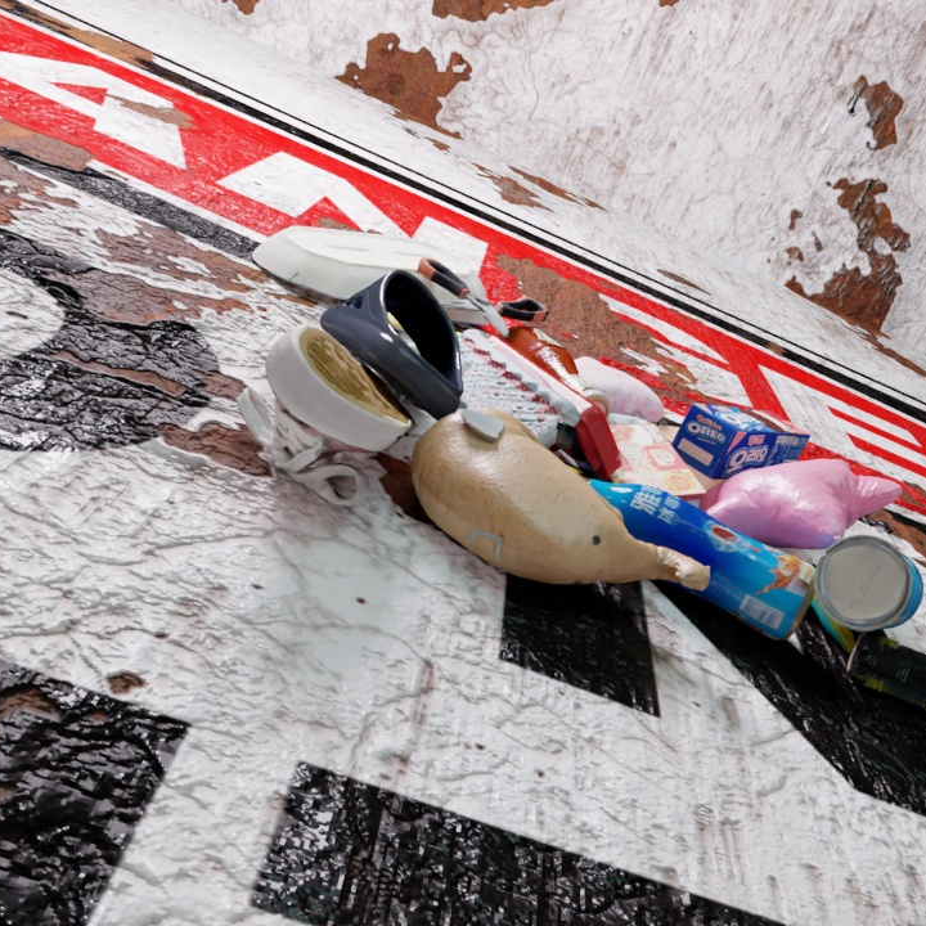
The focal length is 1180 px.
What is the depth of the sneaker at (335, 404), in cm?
79.3
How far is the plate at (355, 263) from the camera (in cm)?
127.5
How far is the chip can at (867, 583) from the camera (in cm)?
93.6
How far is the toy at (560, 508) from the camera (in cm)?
82.5
